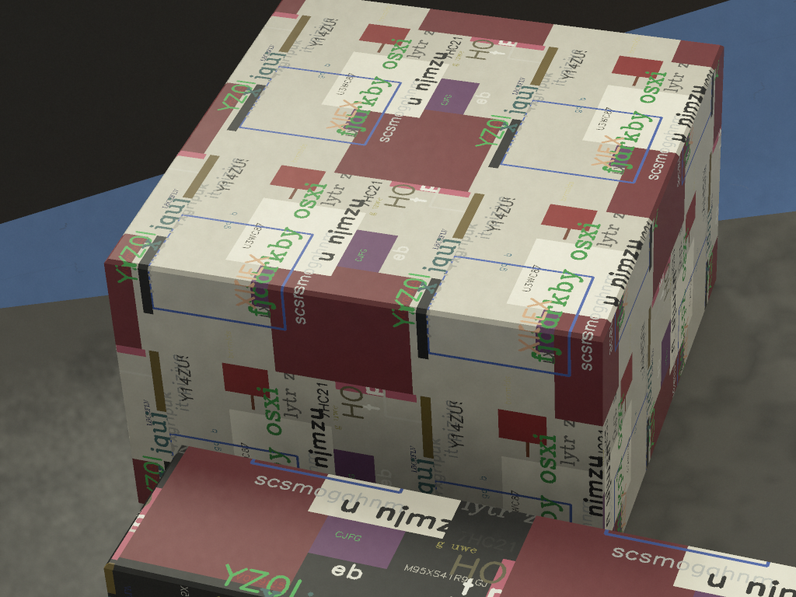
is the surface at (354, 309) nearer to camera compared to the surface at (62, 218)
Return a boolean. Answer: true
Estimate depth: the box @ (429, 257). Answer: 54.5 centimeters
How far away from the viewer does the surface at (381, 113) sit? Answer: 59.1 centimeters
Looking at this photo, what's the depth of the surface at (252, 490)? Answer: 52.8 centimeters
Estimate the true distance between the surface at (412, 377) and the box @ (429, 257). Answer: 2.6 centimeters
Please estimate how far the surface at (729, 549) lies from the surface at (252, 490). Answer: 11.4 centimeters
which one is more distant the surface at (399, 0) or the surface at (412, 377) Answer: the surface at (399, 0)
